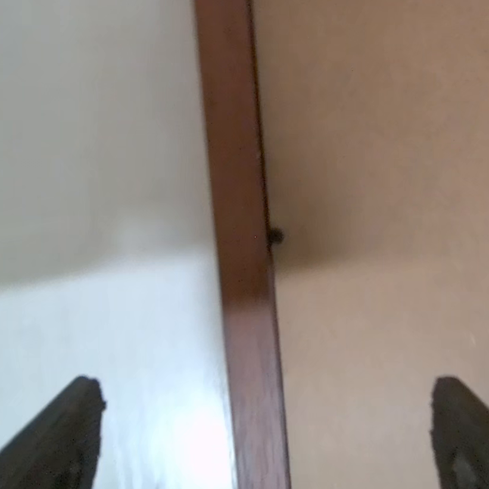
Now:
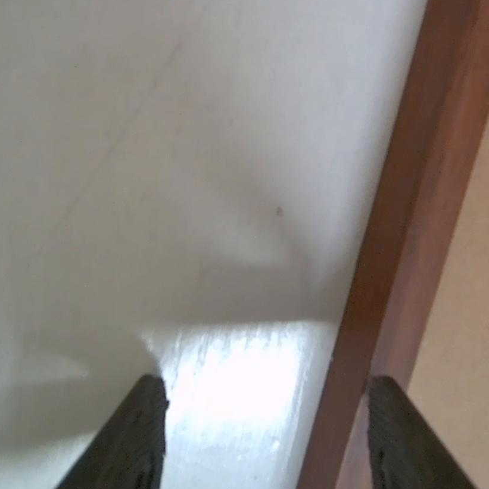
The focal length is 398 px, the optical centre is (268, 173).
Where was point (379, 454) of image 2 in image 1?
on the gripper
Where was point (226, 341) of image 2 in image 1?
out of view
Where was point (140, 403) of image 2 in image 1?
on the gripper
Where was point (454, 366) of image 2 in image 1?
out of view
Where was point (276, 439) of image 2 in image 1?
out of view
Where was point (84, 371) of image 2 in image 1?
out of view
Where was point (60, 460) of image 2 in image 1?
out of view
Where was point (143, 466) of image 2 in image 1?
on the gripper
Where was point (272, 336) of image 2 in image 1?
out of view
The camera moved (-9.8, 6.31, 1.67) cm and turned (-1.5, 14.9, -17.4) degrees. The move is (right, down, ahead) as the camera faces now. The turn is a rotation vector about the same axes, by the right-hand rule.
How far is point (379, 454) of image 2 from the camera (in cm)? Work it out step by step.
Same point in image 1: it moves with the camera, so can't triangulate
Estimated depth ≈ 8.6 cm
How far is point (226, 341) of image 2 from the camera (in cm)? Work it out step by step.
Same point in image 1: out of view, so can't triangulate
Estimated depth ≈ 10.0 cm
